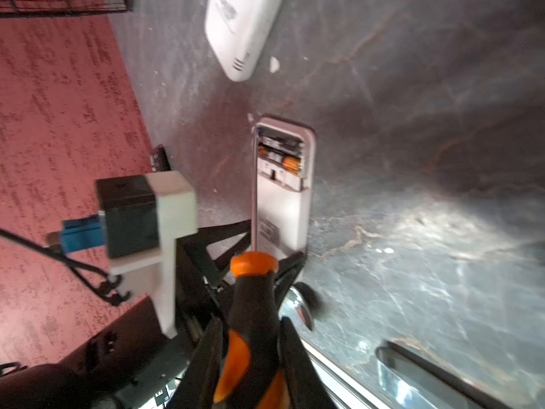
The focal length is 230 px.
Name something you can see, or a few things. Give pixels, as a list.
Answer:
- screwdriver (253, 304)

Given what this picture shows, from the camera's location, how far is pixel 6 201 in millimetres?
438

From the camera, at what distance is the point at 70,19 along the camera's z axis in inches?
19.19

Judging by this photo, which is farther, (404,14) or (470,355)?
(470,355)

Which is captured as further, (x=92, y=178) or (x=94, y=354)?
(x=92, y=178)

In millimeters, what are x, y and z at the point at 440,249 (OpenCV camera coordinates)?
(76, 19, 115)

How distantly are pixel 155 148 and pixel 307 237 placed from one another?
491 millimetres

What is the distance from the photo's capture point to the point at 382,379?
6.20 inches

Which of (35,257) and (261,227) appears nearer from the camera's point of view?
(261,227)

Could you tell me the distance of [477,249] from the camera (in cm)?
10.4

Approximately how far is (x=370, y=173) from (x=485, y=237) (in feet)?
0.164

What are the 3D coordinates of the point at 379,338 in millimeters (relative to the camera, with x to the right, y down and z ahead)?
(70, 84, 164)

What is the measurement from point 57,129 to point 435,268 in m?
0.715

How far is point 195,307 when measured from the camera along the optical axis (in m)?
0.147

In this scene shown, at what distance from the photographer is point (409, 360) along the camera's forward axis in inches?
5.90

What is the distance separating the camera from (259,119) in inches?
7.24

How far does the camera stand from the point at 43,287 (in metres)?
0.482

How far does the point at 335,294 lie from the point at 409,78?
14.1 cm
